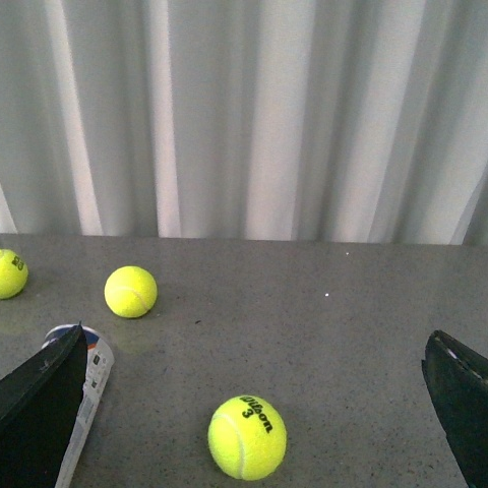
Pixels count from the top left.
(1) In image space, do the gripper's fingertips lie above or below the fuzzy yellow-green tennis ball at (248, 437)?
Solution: In the camera image, the gripper's fingertips are above the fuzzy yellow-green tennis ball at (248, 437).
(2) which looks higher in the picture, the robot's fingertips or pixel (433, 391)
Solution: The robot's fingertips are higher in the picture.
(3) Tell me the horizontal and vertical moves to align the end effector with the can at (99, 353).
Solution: About 132 millimeters left and 239 millimeters down.
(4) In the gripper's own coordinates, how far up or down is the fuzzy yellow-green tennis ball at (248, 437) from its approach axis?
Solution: The up/down offset of the fuzzy yellow-green tennis ball at (248, 437) from the tool axis, in the end effector's frame, is 225 millimeters down.
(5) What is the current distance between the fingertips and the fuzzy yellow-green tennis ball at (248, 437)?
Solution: Around 261 millimeters to the fuzzy yellow-green tennis ball at (248, 437).
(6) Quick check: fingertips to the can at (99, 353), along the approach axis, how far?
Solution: 237 millimeters from the fingertips.
